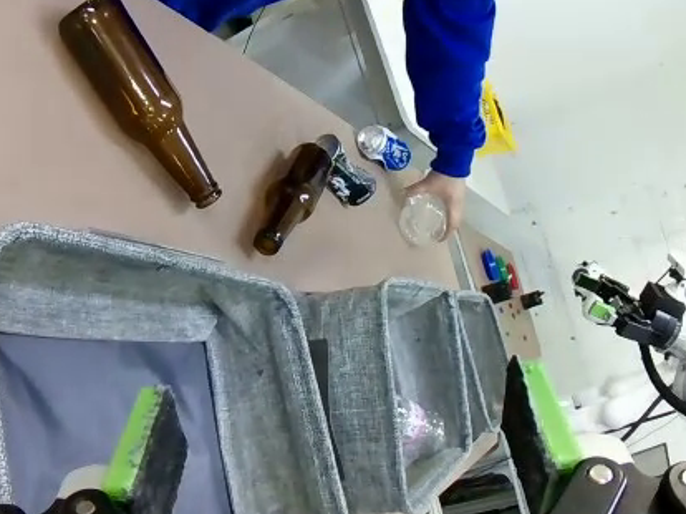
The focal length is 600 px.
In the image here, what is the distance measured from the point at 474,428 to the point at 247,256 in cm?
46.0

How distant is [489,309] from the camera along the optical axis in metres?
1.126

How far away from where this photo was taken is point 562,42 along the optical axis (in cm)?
272.6

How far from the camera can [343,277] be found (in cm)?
75.2

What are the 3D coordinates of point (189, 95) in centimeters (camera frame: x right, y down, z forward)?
(-15.0, -15.8, 56.0)

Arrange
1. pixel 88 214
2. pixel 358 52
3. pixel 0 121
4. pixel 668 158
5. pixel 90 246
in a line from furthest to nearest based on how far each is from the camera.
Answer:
pixel 668 158 > pixel 358 52 > pixel 88 214 > pixel 0 121 > pixel 90 246

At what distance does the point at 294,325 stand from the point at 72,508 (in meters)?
0.371

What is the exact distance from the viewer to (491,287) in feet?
7.635

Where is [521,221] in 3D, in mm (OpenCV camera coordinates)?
(1186, -229, 3872)

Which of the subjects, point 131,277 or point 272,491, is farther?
point 272,491

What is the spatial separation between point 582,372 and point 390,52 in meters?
2.807

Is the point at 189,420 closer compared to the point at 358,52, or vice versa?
the point at 189,420

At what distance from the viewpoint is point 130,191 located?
0.444m

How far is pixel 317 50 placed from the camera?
2.368 meters

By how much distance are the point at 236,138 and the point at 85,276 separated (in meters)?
0.305

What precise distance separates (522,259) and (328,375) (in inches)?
139.37

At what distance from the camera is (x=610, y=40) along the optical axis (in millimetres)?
2796

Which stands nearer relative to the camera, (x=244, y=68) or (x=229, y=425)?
(x=229, y=425)

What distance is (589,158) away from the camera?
12.071ft

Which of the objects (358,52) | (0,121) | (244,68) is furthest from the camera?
(358,52)

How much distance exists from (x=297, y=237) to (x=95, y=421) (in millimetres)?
362

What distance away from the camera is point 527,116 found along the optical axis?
11.750 ft

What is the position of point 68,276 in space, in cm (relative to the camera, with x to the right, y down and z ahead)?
(-16.5, 1.3, 33.7)
